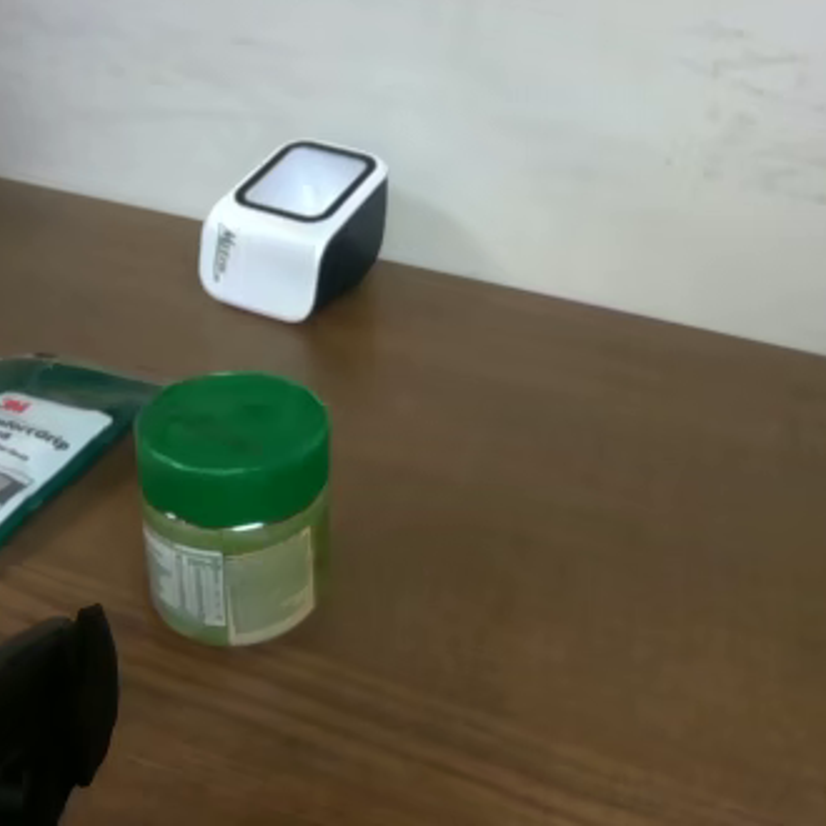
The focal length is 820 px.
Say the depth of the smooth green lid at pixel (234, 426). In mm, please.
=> 281 mm.
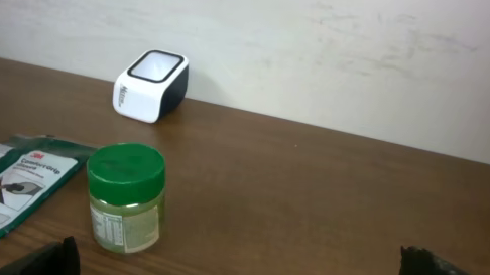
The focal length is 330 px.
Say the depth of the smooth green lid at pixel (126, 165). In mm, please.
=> 280 mm.
